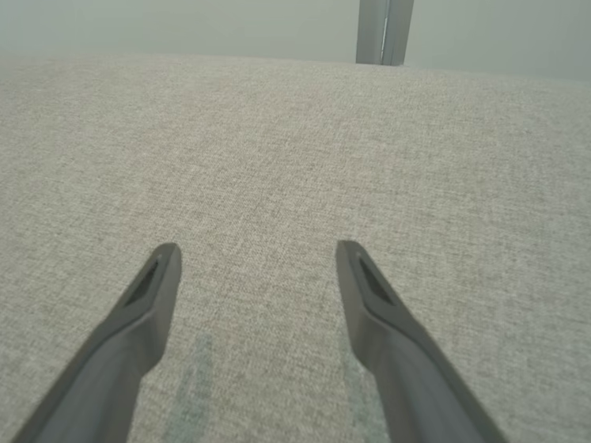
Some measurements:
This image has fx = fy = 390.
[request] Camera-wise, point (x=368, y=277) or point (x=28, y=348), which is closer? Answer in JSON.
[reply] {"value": "point (x=368, y=277)"}
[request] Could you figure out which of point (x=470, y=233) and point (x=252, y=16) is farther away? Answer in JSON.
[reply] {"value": "point (x=252, y=16)"}
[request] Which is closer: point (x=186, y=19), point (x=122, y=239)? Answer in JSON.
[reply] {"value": "point (x=122, y=239)"}
